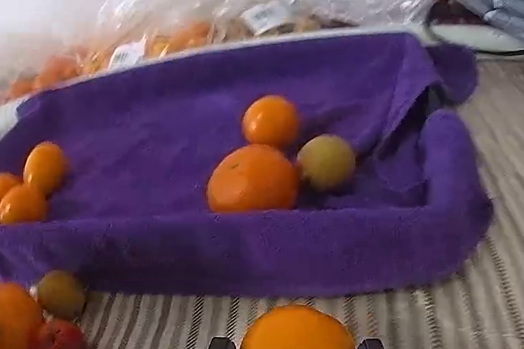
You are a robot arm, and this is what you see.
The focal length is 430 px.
Pushing the purple towel @ (145,135) to the yellow-green fruit @ (324,160) moves it, in depth from the camera, closer
In the photo, the purple towel @ (145,135) appears, relative to the yellow-green fruit @ (324,160), more to the left.
